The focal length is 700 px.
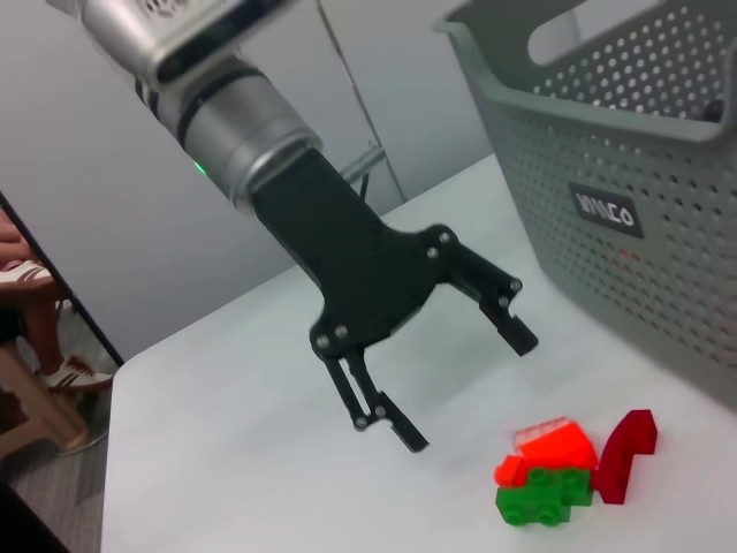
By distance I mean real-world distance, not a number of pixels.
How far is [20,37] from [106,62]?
83 mm

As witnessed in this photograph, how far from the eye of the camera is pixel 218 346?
65.7 cm

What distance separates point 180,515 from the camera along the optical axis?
46.5 centimetres

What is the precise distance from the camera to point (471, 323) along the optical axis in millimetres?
504

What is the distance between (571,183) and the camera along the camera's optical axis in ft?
1.196

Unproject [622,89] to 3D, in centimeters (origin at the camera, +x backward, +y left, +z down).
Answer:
(-51.4, -18.0, -13.9)

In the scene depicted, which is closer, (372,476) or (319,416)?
(372,476)

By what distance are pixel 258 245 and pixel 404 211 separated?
0.640ft

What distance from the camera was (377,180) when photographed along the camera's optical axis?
2.704ft

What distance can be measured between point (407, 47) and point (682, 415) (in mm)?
543

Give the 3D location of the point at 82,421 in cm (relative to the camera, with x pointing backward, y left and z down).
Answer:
(-230.8, 96.1, 46.5)

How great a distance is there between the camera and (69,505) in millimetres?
2002

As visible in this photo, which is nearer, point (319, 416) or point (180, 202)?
point (319, 416)

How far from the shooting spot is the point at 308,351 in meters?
0.574

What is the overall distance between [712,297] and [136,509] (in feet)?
1.304

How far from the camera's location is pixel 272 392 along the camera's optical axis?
546 millimetres

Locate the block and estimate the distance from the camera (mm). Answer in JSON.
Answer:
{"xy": [559, 477], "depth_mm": 339}
